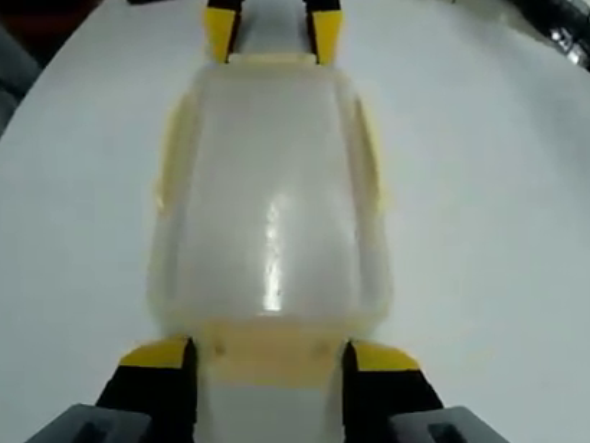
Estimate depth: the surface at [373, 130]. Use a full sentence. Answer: The estimated depth of the surface at [373, 130] from the camera is 7.2 inches.
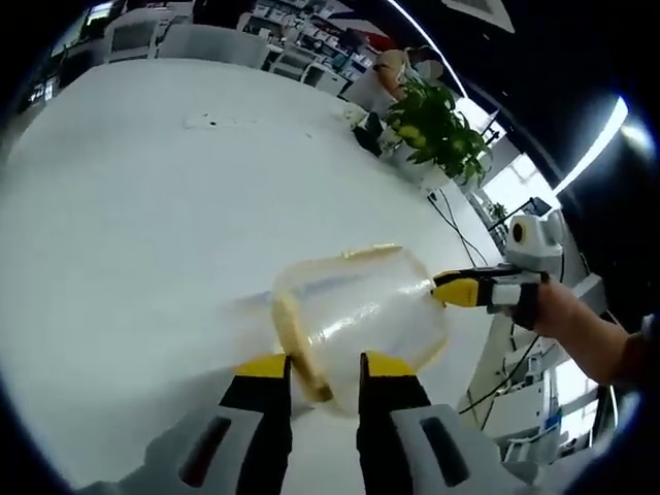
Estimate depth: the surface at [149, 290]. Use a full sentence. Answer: The estimated depth of the surface at [149, 290] from the camera is 5.2 inches.
